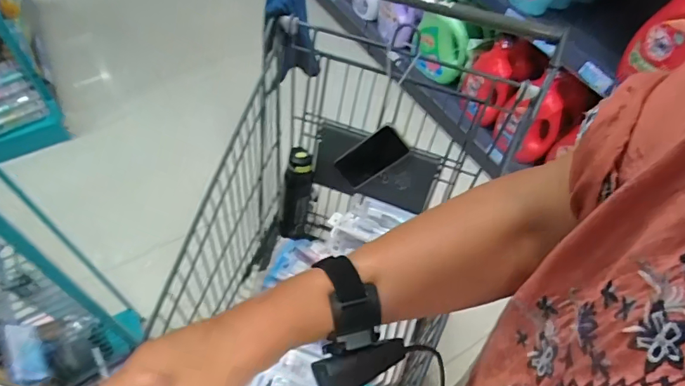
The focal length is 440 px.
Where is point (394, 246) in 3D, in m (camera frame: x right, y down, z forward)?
(0.039, 0.039, 0.330)

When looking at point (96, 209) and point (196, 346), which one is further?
point (96, 209)

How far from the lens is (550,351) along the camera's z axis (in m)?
0.29

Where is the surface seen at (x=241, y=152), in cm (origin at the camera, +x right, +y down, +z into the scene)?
(-17.6, -7.0, 77.6)

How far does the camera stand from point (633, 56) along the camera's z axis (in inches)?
42.14

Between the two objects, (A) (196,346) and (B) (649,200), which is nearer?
(B) (649,200)

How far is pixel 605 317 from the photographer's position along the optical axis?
0.24 m

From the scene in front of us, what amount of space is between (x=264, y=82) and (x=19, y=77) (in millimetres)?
1117

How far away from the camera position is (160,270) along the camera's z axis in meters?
1.50

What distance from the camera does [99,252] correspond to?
1.85 meters

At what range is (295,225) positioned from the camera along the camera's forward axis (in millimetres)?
1009

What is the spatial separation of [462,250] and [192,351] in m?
0.20

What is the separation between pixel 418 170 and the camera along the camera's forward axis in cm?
90.6

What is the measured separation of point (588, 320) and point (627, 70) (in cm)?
113.5

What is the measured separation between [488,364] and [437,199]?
57.2 cm

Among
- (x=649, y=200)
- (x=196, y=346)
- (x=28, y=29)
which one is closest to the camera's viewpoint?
(x=649, y=200)

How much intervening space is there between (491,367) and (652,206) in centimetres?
18.6

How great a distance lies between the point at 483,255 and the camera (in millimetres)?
328

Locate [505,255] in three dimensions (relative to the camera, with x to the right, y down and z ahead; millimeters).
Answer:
(122, 47, 331)

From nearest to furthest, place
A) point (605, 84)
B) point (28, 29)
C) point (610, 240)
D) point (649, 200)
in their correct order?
point (649, 200) → point (610, 240) → point (605, 84) → point (28, 29)

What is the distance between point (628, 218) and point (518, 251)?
0.10 metres

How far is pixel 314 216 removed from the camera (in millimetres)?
1078
